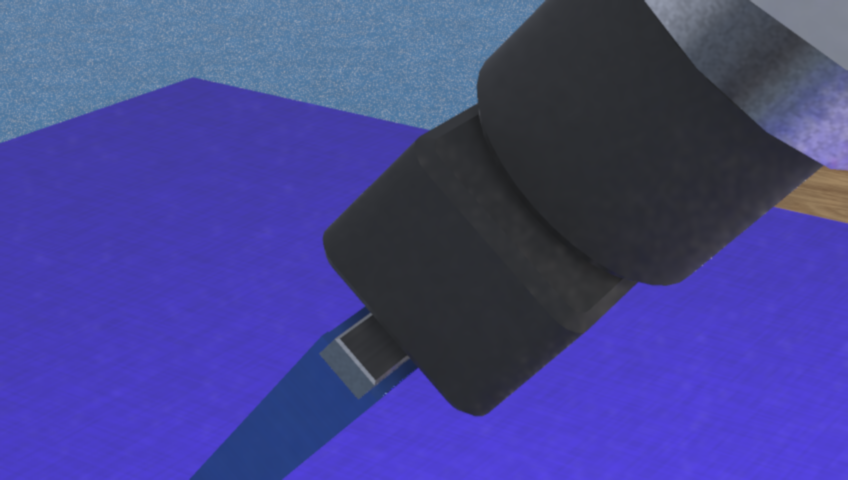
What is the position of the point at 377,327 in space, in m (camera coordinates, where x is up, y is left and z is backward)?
(-0.017, 0.009, -0.344)

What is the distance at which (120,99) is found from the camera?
4.437 m

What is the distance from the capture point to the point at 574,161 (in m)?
0.327

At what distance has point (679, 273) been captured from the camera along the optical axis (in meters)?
0.345

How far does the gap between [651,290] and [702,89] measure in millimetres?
934

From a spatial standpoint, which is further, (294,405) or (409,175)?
(294,405)

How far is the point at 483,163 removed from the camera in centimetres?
33.7

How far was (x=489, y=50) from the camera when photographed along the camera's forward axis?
497.4 centimetres

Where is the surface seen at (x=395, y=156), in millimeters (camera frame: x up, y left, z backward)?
(70, 24, -1491)

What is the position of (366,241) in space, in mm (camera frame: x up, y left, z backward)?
(0, 11, -338)

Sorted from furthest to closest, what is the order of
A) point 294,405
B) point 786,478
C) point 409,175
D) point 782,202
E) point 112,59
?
1. point 112,59
2. point 782,202
3. point 786,478
4. point 294,405
5. point 409,175

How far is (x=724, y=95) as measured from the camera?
0.311 metres

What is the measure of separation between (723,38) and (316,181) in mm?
1135

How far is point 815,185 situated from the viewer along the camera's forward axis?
2080 mm

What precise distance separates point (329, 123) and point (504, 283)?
1.252 metres

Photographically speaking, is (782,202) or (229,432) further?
(782,202)

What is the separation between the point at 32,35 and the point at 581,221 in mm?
4811

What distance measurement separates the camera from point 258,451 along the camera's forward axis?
0.365 metres

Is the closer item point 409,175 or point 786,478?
point 409,175

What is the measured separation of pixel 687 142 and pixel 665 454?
715 mm

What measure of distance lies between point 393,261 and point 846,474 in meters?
0.715

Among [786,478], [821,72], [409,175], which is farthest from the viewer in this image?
[786,478]

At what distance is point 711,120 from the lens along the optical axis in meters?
0.314
